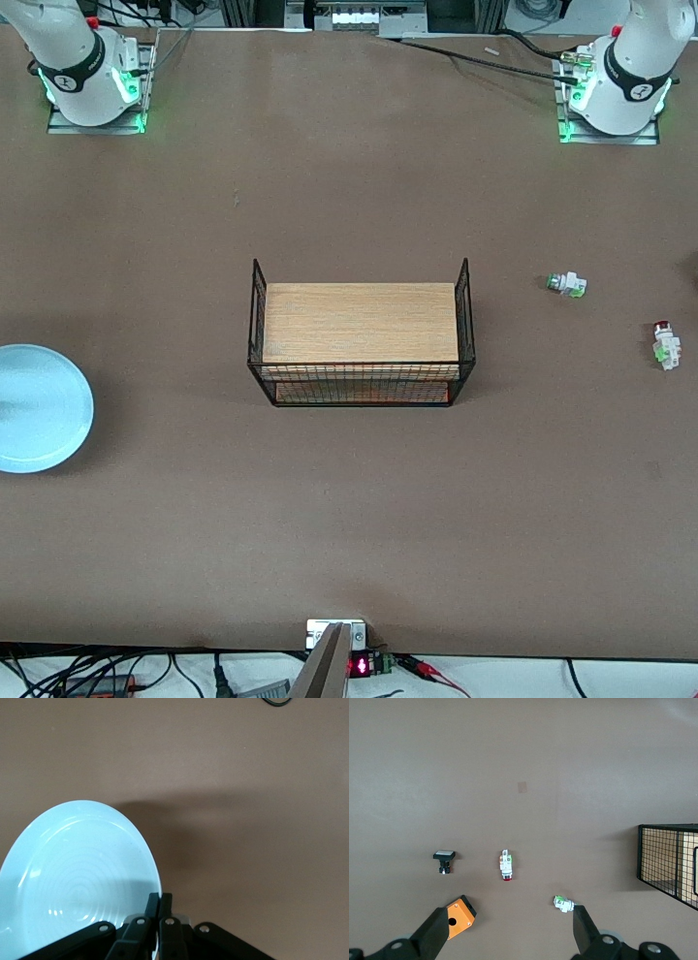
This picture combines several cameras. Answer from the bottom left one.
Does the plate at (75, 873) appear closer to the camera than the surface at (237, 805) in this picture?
yes
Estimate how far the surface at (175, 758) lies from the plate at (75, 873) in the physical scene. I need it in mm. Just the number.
203
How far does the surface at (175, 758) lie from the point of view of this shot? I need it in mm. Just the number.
306
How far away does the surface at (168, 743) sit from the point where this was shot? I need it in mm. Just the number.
302
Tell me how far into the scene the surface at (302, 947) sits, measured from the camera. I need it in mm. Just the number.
366
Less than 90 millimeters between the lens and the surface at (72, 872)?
no
